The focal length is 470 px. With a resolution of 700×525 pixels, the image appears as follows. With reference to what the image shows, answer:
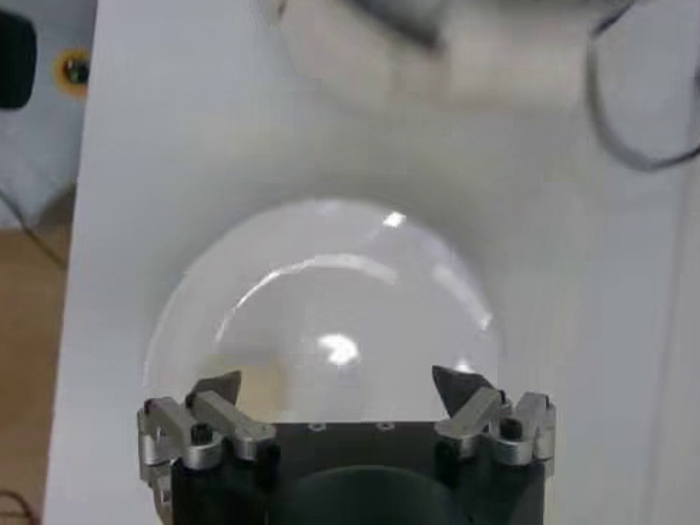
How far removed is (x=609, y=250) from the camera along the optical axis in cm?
50.0

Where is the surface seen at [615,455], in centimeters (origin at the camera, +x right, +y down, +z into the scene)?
(27.9, 20.4, 50.6)

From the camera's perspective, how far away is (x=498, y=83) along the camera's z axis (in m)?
0.47

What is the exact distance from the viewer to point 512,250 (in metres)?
0.47

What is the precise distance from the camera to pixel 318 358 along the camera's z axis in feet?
1.38

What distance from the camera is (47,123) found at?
0.82 meters

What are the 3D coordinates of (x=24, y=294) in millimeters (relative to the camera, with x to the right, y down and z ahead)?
(-785, 77, 1075)

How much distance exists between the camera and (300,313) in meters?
0.41

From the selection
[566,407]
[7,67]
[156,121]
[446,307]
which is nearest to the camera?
[156,121]

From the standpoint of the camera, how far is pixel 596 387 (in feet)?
1.64

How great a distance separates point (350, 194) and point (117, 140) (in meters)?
0.20

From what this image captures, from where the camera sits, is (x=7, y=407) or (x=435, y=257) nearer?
(x=435, y=257)

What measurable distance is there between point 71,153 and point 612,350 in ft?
2.98

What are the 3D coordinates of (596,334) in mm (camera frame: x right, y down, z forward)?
(253, 75, 498)

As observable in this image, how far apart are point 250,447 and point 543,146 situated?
43.9 cm

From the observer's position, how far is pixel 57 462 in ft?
1.22

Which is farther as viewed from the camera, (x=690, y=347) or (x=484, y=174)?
(x=690, y=347)

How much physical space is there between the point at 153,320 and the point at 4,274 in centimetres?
94.2

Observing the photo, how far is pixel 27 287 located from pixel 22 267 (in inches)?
1.95

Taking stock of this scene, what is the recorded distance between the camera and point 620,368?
19.93 inches

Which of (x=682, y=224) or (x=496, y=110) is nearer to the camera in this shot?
(x=496, y=110)

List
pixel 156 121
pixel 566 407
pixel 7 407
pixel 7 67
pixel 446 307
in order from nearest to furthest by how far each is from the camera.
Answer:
pixel 156 121 < pixel 446 307 < pixel 566 407 < pixel 7 67 < pixel 7 407

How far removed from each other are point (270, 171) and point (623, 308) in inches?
15.31
